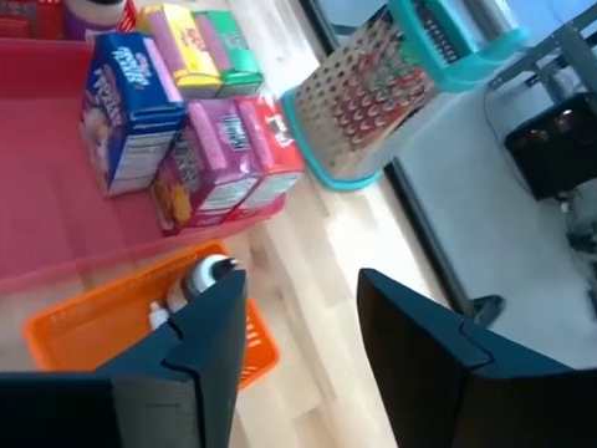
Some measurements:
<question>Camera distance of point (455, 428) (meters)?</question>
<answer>Roughly 0.064 m.</answer>
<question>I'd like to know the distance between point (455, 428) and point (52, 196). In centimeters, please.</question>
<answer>Roughly 35.8 cm in a straight line.</answer>
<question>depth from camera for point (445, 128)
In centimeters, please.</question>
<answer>Its depth is about 238.6 cm.</answer>
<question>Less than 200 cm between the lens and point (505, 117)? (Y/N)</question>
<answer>N</answer>
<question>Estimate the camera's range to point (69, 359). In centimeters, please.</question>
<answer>That's 29.1 cm.</answer>
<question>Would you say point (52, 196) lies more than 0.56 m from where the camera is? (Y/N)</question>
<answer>N</answer>
